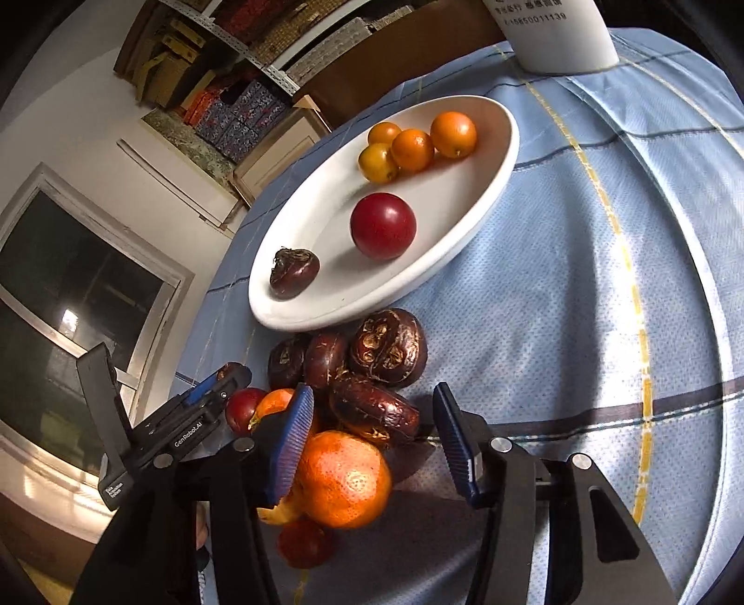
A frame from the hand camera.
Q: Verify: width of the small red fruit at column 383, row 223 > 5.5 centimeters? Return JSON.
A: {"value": false}
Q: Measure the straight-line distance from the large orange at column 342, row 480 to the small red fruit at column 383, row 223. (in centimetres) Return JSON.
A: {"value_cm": 13.0}
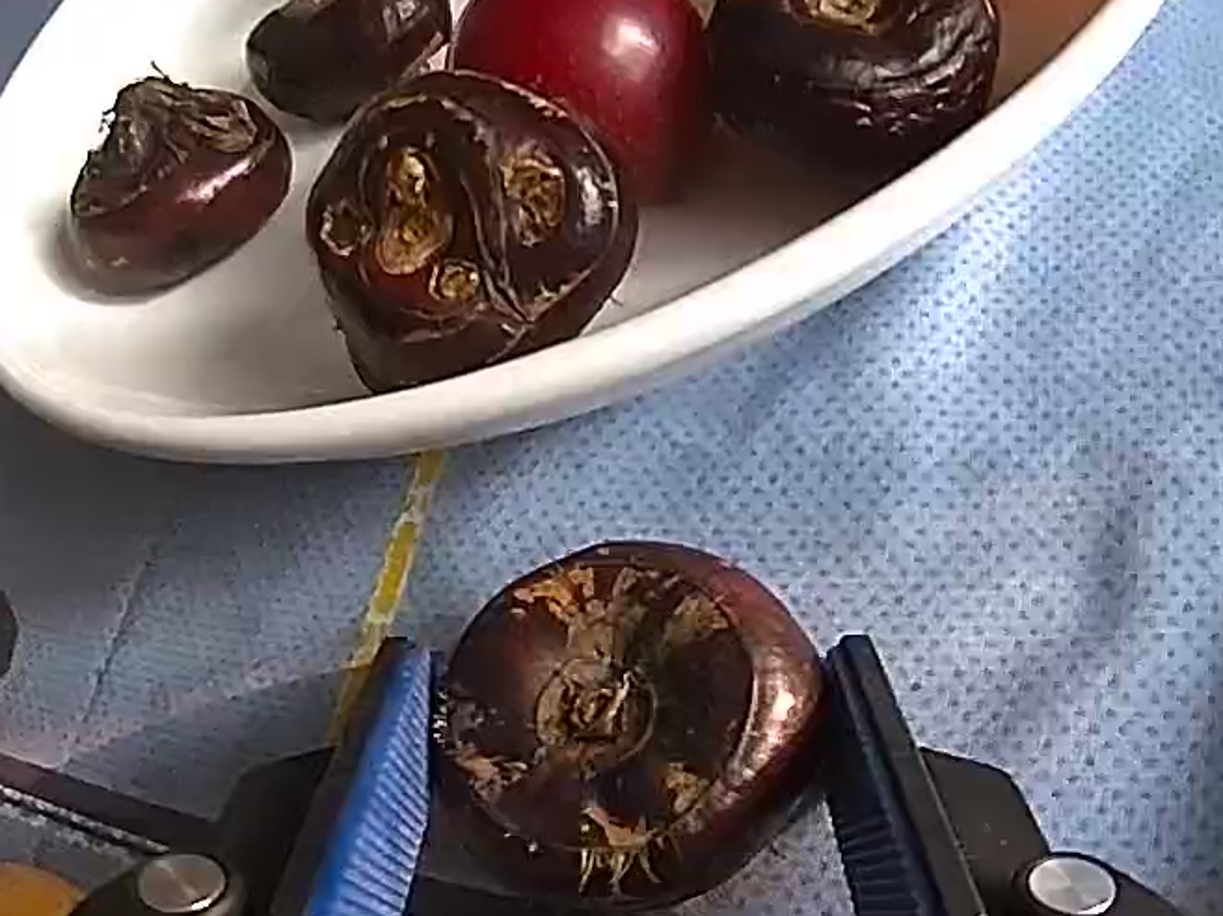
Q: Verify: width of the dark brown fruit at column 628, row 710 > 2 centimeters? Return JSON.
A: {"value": true}
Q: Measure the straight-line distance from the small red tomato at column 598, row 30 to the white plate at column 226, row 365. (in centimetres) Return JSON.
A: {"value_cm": 8.3}
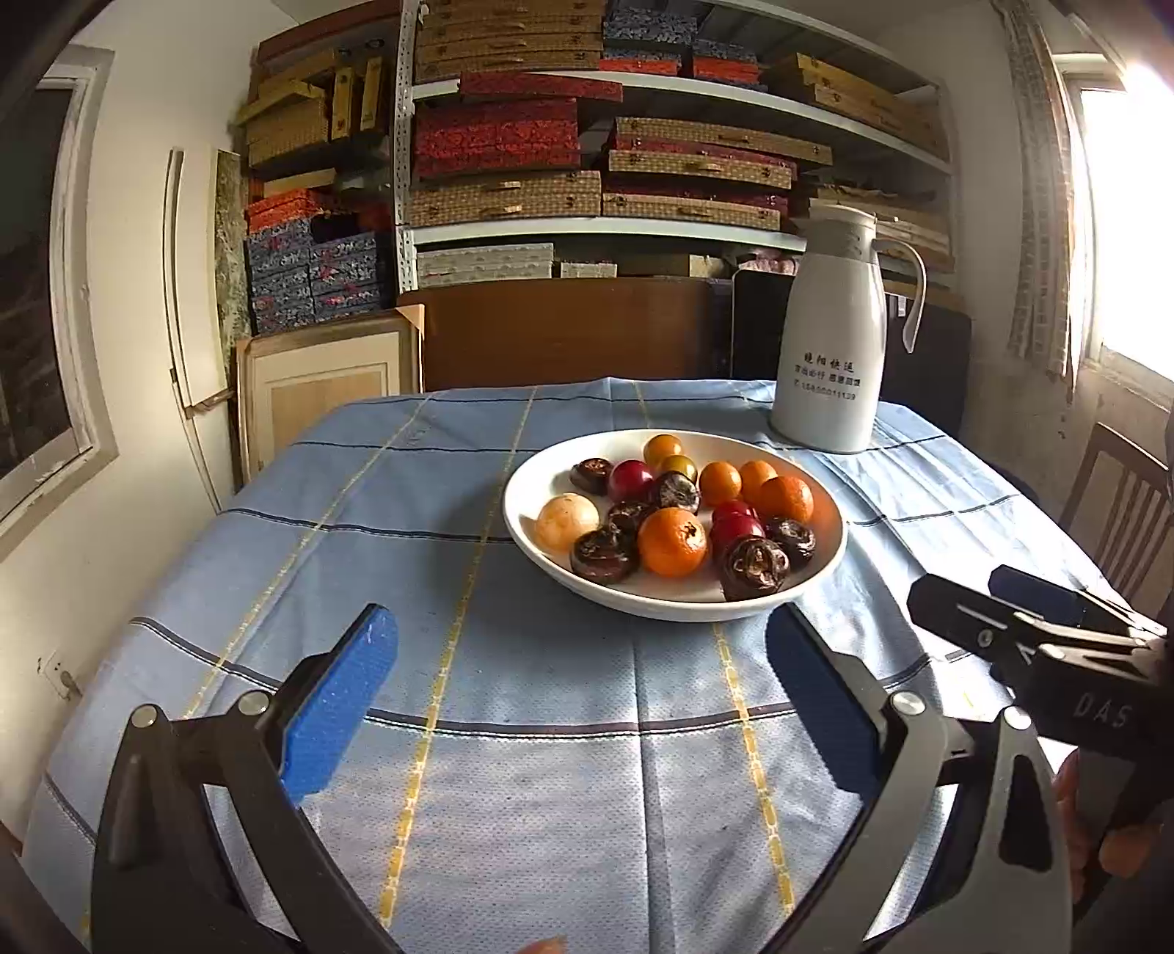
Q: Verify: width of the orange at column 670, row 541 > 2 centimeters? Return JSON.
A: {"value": true}
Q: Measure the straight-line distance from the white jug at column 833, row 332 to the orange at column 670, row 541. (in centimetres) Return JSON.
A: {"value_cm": 36.1}
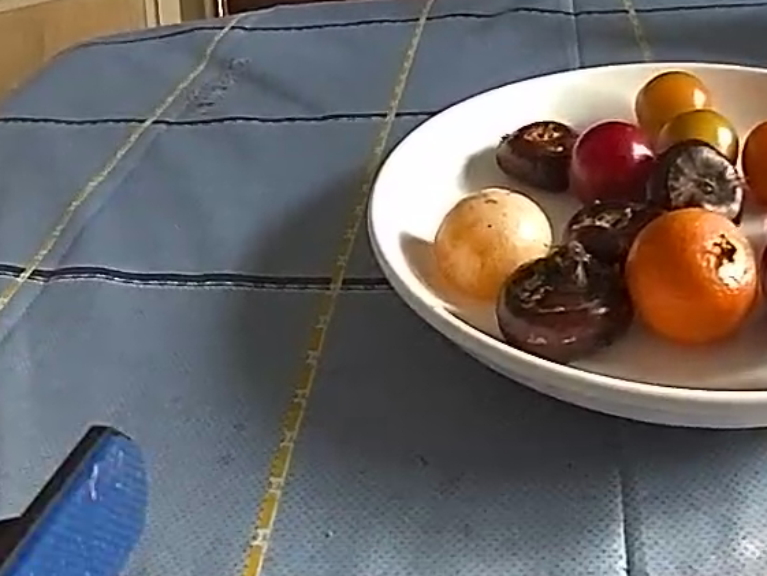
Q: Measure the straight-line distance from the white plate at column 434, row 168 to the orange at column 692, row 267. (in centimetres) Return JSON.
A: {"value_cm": 14.7}
